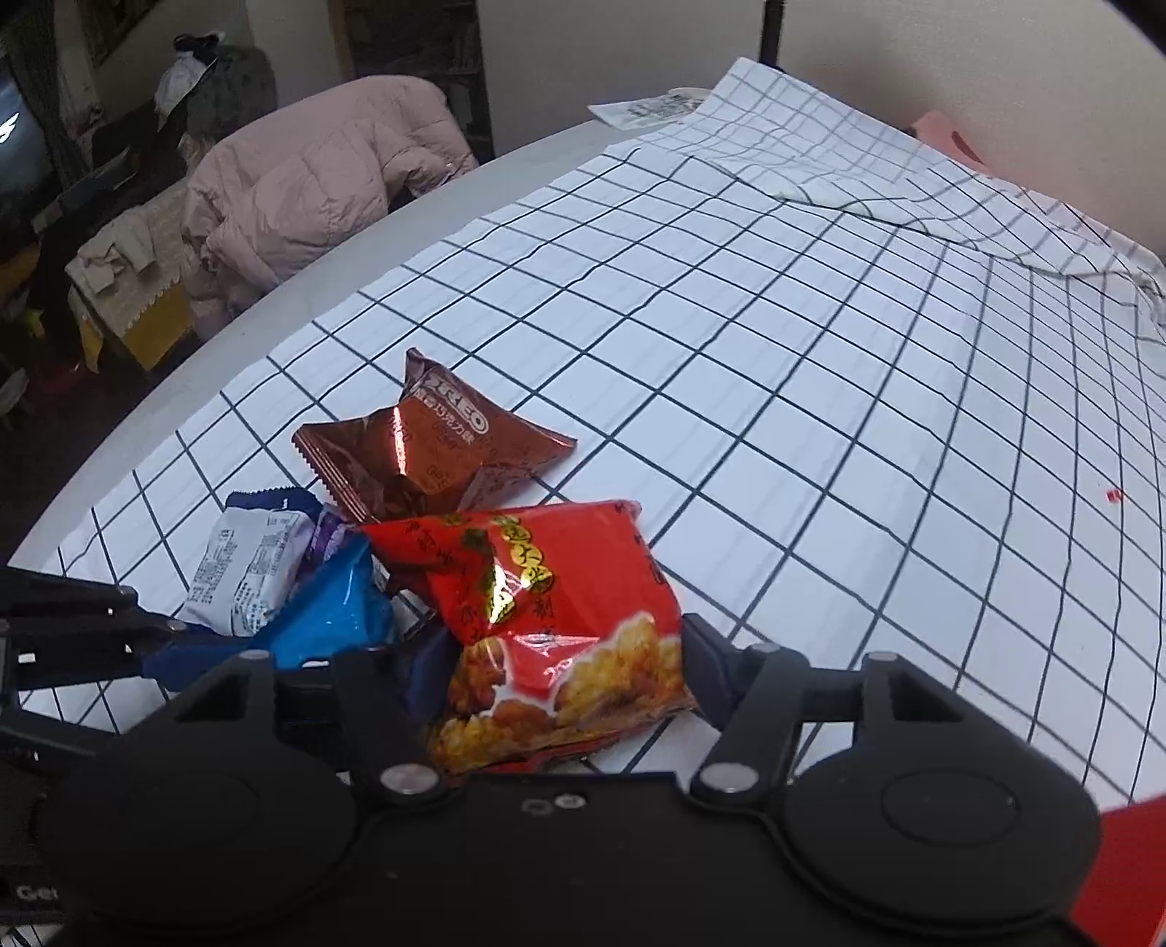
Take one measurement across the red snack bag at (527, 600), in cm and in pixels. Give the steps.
Physical span: about 6.1 cm
Endpoints: (512, 510), (552, 750)
Span in pixels = sqrt((552 - 512)^2 + (750 - 510)^2) = 243 px
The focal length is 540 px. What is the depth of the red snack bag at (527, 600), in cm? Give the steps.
Depth = focal length * physical span / span in pixels = 540 * 6.1 / 243 = 13.6 cm
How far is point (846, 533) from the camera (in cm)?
21.7
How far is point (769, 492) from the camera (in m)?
0.231
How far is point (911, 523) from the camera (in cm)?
21.8
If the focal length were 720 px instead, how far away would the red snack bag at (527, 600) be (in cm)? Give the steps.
Depth = focal length * physical span / span in pixels = 720 * 6.1 / 243 = 18.1 cm
